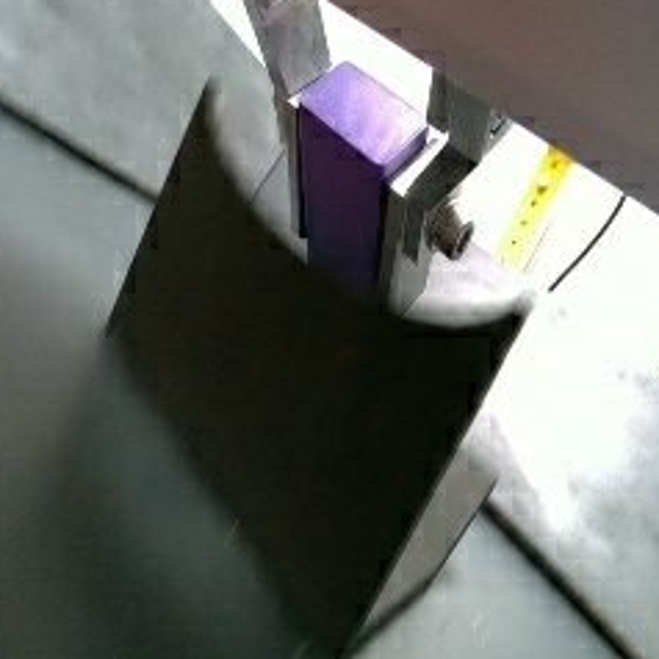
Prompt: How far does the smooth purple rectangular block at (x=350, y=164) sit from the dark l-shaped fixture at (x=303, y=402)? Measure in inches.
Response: 1.9 in

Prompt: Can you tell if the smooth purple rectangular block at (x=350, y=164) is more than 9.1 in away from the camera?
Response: no

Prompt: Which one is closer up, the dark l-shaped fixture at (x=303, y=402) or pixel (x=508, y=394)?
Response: the dark l-shaped fixture at (x=303, y=402)

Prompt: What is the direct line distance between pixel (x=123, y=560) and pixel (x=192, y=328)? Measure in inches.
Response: 2.5 in

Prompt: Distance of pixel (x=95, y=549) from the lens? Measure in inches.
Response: 3.3 in

